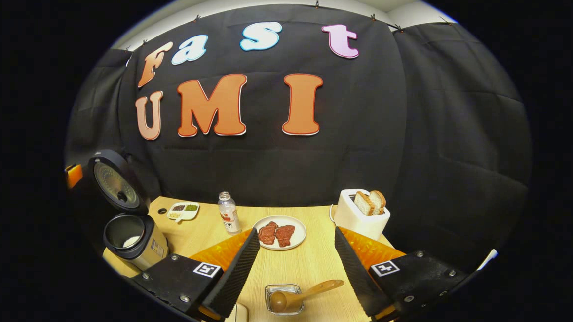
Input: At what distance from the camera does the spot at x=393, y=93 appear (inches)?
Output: about 23.5 inches
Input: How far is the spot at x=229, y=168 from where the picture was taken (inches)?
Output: about 27.2 inches
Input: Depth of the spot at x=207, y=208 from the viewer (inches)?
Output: about 26.9 inches
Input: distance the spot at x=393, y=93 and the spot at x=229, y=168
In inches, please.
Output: about 35.8 inches
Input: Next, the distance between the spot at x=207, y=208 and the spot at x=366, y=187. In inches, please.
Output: about 32.5 inches
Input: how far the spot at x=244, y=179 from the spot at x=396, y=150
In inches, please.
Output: about 31.3 inches
